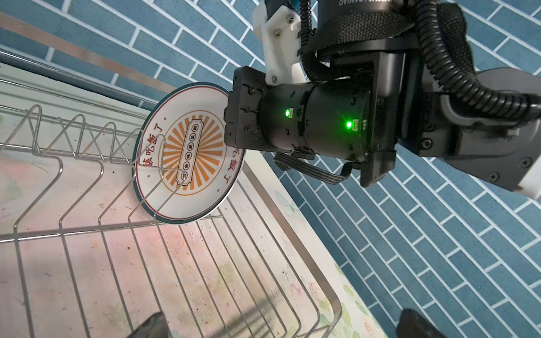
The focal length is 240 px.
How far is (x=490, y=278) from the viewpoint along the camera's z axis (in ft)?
1.645

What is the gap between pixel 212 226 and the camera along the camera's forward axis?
0.403 m

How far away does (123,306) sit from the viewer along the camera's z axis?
0.241 m

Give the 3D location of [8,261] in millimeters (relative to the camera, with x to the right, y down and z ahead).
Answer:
(-228, 75, 212)

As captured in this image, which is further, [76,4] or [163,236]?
[76,4]

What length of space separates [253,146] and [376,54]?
115 mm

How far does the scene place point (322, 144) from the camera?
15.0 cm

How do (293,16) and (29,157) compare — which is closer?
(293,16)

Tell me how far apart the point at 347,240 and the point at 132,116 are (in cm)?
61.7

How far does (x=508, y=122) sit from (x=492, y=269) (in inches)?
24.24

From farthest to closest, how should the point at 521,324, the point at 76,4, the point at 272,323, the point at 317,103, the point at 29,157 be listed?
the point at 521,324 > the point at 76,4 > the point at 272,323 > the point at 29,157 > the point at 317,103

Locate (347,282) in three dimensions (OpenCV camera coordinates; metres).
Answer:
(0.199, 0.277, 0.585)

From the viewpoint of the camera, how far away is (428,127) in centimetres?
11.5

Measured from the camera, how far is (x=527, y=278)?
46.9 cm

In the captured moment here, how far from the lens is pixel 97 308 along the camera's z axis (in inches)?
8.94

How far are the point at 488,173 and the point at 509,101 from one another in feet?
0.117

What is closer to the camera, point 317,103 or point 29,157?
point 317,103

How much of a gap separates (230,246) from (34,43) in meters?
0.416

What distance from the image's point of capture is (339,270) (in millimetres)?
604

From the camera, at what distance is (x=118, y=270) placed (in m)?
0.262

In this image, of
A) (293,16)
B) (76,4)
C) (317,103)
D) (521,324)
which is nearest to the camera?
(317,103)

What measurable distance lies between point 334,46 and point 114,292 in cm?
29.0

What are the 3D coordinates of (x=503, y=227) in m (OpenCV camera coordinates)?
(0.530, 0.124, 0.500)
